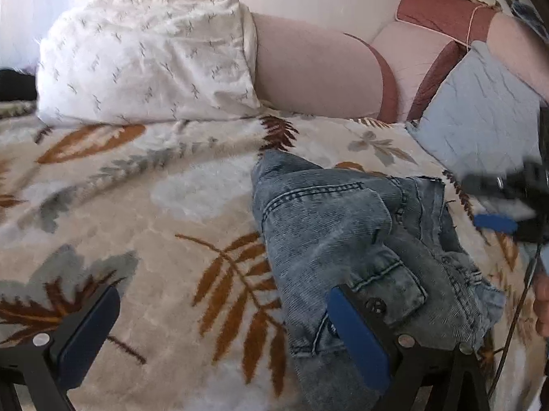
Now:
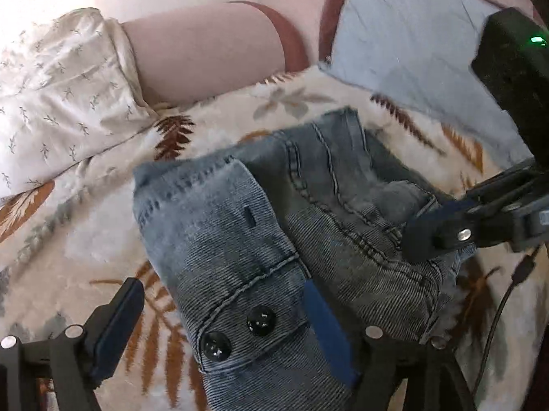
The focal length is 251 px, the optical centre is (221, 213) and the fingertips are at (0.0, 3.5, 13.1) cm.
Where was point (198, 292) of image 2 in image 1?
[322, 280]
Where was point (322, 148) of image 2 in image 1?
[418, 205]
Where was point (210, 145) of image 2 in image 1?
[312, 157]
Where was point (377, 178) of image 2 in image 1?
[439, 243]
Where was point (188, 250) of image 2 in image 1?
[326, 245]
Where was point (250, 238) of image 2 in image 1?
[369, 252]
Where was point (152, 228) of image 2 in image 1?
[288, 213]
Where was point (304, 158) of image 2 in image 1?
[408, 208]
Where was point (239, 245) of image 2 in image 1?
[360, 254]
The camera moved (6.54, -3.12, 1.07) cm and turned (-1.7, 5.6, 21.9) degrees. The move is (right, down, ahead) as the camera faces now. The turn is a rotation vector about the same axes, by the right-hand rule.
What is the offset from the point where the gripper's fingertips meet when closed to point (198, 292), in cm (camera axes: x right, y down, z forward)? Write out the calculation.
Match in image 1: (322, 280)
Lens distortion: too large to triangulate
Estimated depth: about 12.1 cm
Right of the camera: about -1.2 cm
Down from the camera: about 4.0 cm
From the fingertips = (right, down, depth) - fingertips = (-1.2, 4.0, 12.1) - (0.0, 3.5, 13.1) = (-1.2, 0.5, -1.0) cm
Would the fingertips close on that exact spot? yes
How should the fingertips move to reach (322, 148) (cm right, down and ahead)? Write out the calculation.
Match in image 1: (418, 205)
Lens distortion: too large to triangulate
Estimated depth: about 18.4 cm
Right of the camera: about 8.0 cm
Down from the camera: about -5.2 cm
From the fingertips = (right, down, depth) - fingertips = (8.0, -5.2, 18.4) - (0.0, 3.5, 13.1) = (8.0, -8.7, 5.3) cm
Would the fingertips close on that exact spot? no
